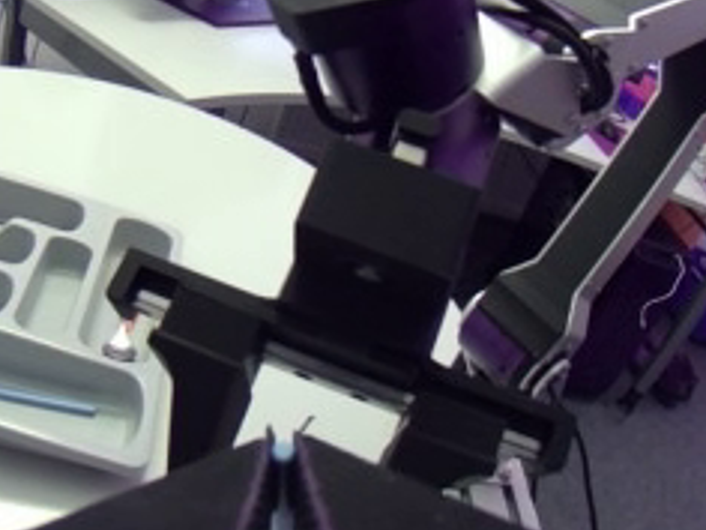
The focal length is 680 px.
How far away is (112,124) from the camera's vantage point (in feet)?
2.733

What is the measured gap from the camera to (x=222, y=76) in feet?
3.624

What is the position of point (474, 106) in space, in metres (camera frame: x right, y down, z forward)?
(0.042, -0.054, 0.227)

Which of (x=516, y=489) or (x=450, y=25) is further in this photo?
(x=516, y=489)

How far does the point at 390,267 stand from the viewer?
0.174 metres

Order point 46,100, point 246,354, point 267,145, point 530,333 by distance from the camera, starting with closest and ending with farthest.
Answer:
point 246,354 → point 530,333 → point 46,100 → point 267,145

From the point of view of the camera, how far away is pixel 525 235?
224.3cm

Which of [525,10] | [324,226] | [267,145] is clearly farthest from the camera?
[267,145]

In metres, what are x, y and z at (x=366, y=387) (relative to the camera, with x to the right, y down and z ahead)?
(0.005, 0.039, 0.216)

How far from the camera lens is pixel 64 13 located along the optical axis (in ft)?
3.731

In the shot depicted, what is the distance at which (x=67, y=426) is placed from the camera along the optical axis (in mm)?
442

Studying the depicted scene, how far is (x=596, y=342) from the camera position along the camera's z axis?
184.3 centimetres

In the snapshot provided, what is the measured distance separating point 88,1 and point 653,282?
5.047 ft

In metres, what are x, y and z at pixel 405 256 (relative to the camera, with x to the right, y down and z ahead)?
(0.013, -0.002, 0.168)

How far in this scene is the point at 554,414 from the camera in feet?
0.695

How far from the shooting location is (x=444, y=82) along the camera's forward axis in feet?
0.657

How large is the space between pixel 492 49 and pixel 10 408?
0.403 metres

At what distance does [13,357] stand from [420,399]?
357 mm

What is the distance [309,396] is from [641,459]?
161.6 centimetres

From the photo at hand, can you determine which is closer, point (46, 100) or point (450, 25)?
point (450, 25)

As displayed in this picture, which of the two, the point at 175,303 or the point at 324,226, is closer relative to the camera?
the point at 324,226

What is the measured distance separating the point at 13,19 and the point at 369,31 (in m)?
1.437

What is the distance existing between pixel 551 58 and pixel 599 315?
1680 mm
